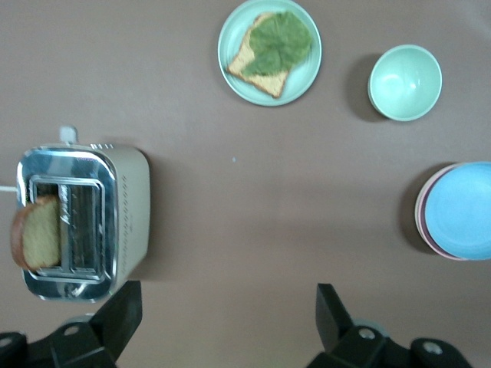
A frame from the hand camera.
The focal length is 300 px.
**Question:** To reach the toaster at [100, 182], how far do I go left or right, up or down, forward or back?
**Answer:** Left 8.3 inches, up 1.8 inches, forward 11.2 inches

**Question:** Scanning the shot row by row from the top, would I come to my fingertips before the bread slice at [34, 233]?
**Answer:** No

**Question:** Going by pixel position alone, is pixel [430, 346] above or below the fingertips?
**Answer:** Below

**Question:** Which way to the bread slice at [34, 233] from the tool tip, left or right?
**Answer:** Left

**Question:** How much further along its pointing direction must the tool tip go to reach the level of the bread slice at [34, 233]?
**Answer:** 10.2 inches

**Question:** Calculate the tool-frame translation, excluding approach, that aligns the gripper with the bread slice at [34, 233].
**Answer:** Left 11.7 inches, down 1.1 inches

